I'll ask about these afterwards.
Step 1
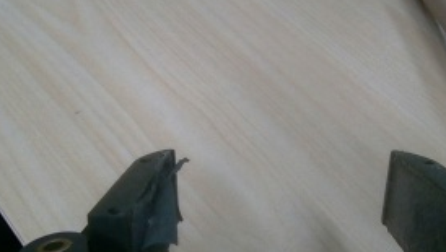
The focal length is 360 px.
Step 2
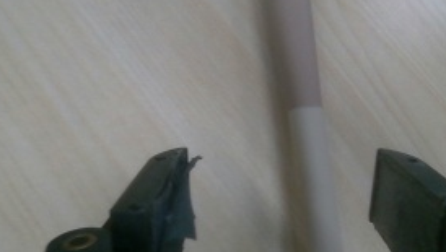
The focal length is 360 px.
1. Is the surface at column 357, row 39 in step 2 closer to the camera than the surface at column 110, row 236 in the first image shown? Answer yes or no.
No
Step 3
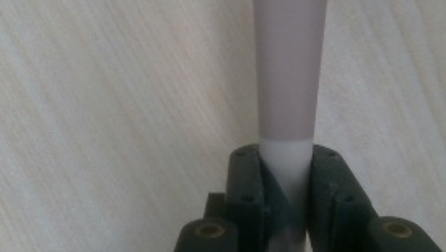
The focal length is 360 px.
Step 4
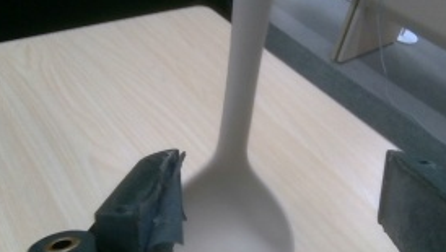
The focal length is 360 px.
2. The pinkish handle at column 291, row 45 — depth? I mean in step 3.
7.7 cm
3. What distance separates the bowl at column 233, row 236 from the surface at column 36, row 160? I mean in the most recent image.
23.2 cm
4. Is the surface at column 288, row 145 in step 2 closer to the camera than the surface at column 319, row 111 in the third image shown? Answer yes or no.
No
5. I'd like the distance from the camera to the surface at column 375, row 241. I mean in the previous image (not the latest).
6.3 cm
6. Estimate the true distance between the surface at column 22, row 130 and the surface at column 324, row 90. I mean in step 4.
129.9 cm
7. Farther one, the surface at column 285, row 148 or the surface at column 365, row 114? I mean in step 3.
The surface at column 365, row 114
